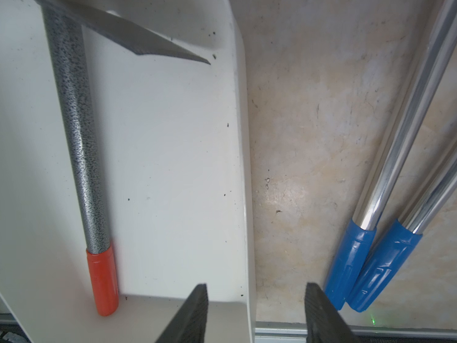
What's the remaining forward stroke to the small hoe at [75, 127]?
around 4.1 in
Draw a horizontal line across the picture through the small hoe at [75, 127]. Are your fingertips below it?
yes
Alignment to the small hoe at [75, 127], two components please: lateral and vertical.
left 6.1 in and up 1.5 in
